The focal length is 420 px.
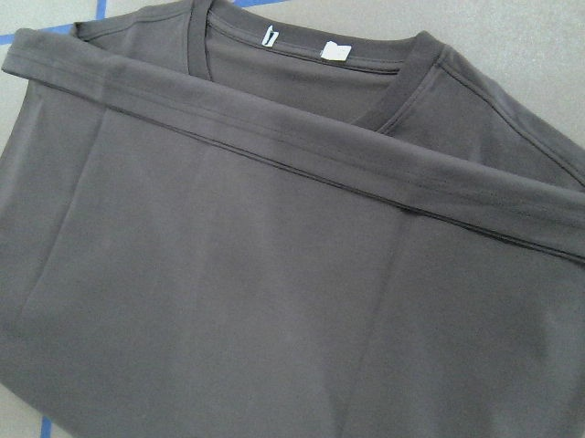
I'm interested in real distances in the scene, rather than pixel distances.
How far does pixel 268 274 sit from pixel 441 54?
0.19 m

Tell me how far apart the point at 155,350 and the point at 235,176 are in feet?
0.46

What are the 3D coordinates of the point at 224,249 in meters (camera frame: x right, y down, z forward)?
(-0.050, 0.023, 0.304)

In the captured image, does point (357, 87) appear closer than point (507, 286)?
No

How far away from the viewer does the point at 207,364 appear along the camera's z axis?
296 mm

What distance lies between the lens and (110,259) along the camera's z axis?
13.04 inches

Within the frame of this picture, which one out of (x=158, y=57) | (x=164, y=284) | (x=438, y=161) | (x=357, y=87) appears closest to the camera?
(x=438, y=161)

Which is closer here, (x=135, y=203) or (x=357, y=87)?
(x=357, y=87)

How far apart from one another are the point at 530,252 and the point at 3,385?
1.334 feet

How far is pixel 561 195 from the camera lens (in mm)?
247

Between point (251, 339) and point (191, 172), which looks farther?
point (191, 172)

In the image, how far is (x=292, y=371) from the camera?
0.914ft

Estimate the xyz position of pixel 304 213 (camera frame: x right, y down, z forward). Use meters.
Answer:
(0.008, -0.003, 0.292)

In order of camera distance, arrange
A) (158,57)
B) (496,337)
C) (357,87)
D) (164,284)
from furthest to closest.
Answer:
(158,57)
(164,284)
(357,87)
(496,337)

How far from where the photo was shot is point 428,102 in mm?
278

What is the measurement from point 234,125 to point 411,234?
15.0 cm

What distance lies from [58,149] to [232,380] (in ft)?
0.81

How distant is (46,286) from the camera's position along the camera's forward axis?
345mm

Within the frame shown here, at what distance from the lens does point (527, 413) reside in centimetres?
23.7

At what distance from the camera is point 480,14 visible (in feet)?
0.91

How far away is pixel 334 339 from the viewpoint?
274 millimetres

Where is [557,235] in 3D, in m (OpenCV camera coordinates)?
(0.153, 0.011, 0.245)

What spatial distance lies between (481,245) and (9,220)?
1.245 ft
